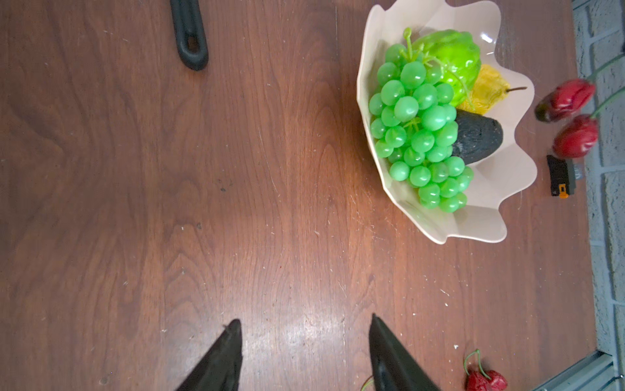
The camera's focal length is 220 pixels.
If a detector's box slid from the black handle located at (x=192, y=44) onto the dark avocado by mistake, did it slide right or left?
Right.
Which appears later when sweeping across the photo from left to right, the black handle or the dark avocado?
The dark avocado.
